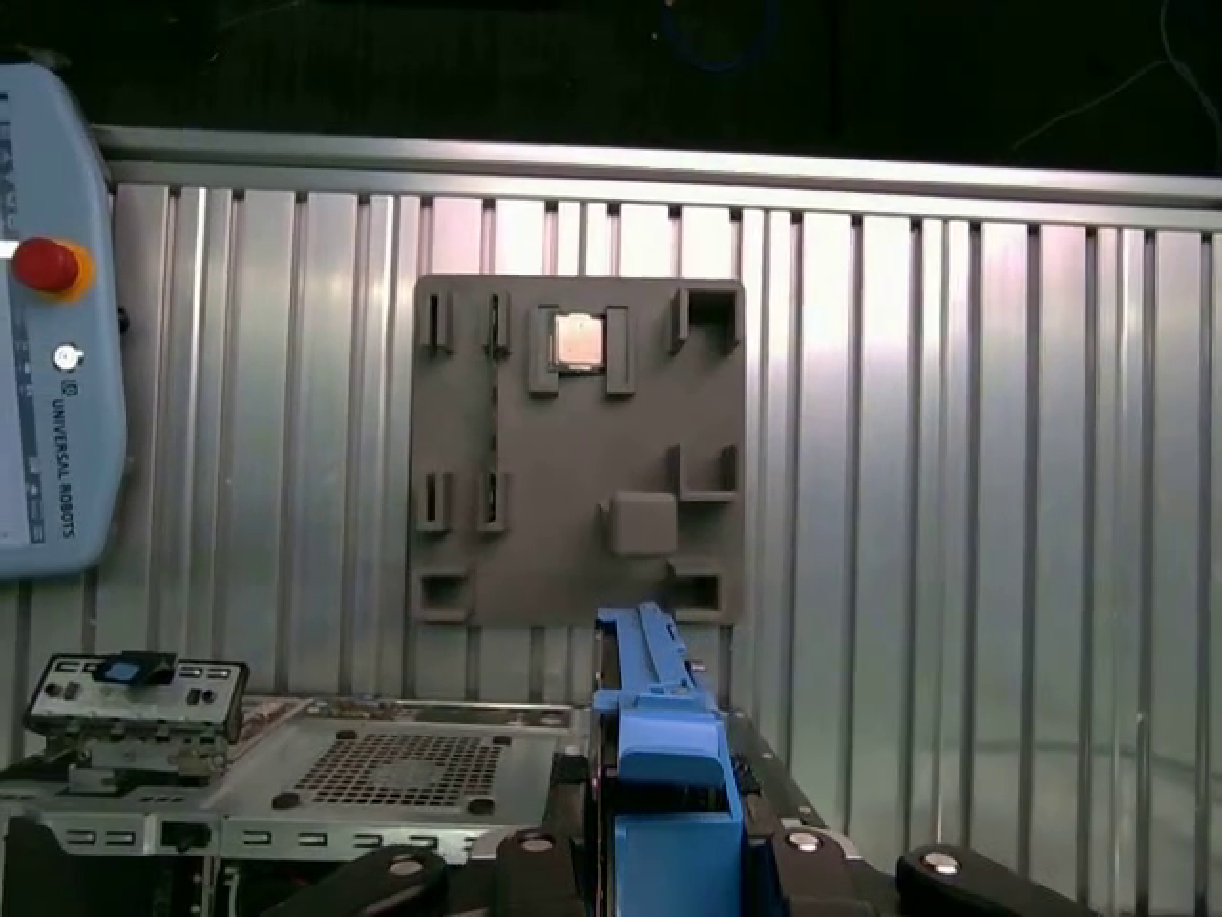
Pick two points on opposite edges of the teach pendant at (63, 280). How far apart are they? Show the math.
Actual span ≈ 28.2 cm
Endpoints: (63, 85), (63, 574)
Span in the image = 574 - 85 = 489 px
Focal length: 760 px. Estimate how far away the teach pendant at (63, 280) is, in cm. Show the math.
Depth = focal length × actual span / span in the image = 760 × 28.2 / 489 = 43.8 cm
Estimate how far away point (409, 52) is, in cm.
129.4
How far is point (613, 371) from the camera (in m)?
0.461
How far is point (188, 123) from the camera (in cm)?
127.5
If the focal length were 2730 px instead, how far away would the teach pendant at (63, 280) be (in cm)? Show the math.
Depth = focal length × actual span / span in the image = 2730 × 28.2 / 489 = 157.4 cm
